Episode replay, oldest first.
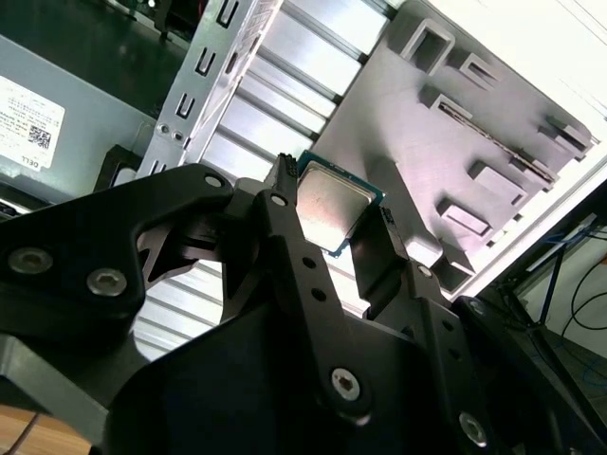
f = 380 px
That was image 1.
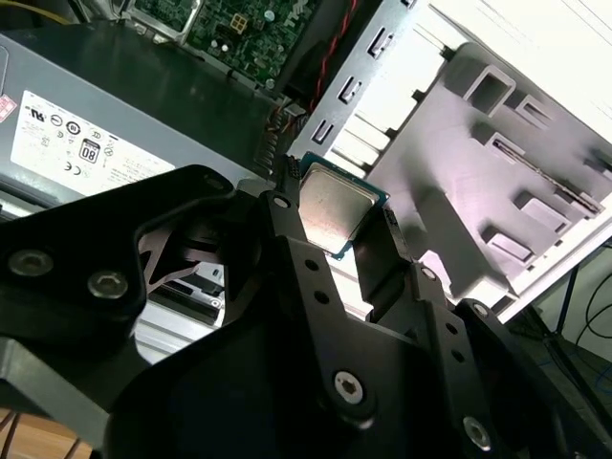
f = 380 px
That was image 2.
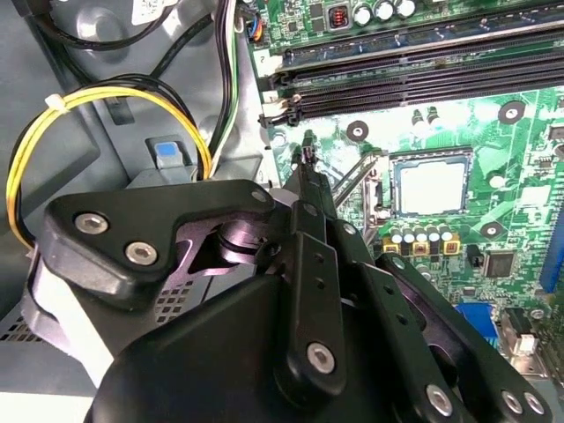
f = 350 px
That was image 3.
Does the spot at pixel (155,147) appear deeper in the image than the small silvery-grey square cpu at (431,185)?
yes
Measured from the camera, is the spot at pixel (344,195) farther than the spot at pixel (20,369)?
yes
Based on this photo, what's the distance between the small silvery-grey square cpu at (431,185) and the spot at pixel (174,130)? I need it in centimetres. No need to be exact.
16 cm
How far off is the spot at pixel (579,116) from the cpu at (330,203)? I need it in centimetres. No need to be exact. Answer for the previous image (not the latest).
32 cm
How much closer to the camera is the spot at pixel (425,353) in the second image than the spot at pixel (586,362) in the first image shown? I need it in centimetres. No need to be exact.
160 cm
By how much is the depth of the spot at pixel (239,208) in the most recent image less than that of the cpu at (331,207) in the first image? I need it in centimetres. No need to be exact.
5 cm
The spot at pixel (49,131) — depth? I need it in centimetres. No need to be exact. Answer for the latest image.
18 cm
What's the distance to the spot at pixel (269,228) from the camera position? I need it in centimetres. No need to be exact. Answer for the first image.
10 cm
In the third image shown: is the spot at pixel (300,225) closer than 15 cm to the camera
yes
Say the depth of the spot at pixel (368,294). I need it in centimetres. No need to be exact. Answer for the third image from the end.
13 cm
